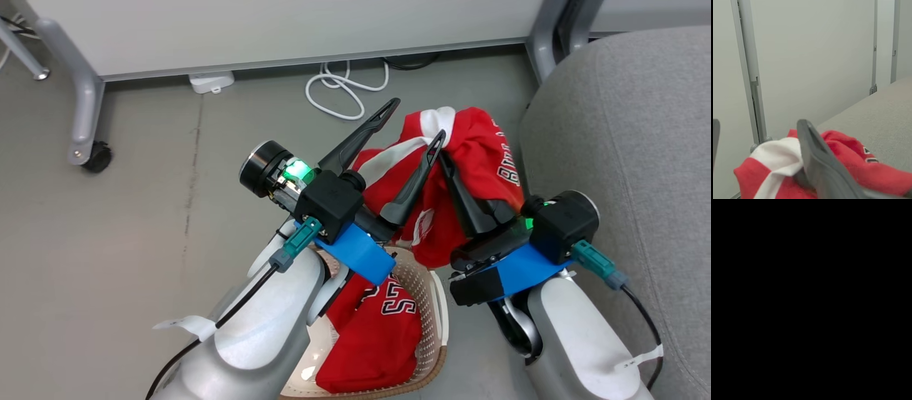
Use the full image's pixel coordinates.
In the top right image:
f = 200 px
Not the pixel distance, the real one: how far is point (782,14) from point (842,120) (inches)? Approximately 18.2 inches.
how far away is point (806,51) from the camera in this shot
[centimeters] Approximately 94.6 centimeters.
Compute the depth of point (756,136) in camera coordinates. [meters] Approximately 0.772 meters.
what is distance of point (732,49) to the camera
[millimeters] Approximately 637 millimeters.
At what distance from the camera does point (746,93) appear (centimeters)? Approximately 70.8 centimeters.
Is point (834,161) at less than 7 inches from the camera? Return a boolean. True
